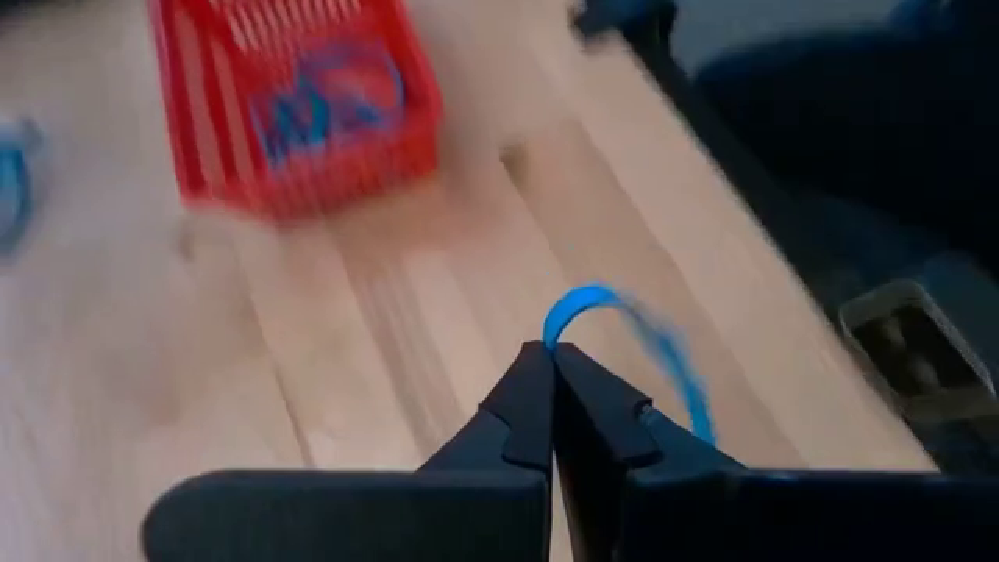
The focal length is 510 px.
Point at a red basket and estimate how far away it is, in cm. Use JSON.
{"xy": [234, 44], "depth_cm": 28.4}
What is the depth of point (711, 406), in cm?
21.0
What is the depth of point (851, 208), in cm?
23.1
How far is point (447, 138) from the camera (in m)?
0.264
